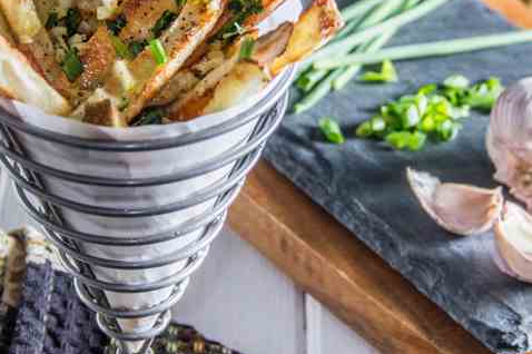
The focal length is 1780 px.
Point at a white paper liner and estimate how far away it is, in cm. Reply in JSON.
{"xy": [133, 161], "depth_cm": 50.4}
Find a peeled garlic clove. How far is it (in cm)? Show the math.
Location: (456, 203)
Edges: (409, 183), (495, 218)
Span in pixels = sqrt((495 - 409)^2 + (218 - 183)^2) = 93 px
Actual span ≈ 3.7 cm
Depth = focal length * actual span / span in pixels = 1780 * 3.7 / 93 = 70.8 cm
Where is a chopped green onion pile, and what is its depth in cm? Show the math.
Location: (430, 112)
Edges: (358, 136), (502, 87)
Span in pixels = sqrt((502 - 358)^2 + (136 - 87)^2) = 152 px
Actual span ≈ 6.5 cm
Depth = focal length * actual span / span in pixels = 1780 * 6.5 / 152 = 76.1 cm
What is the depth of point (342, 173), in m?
0.73
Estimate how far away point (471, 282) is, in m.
0.68
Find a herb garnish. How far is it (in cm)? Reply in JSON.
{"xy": [239, 15], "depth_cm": 52.8}
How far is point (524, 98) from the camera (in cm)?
70.4
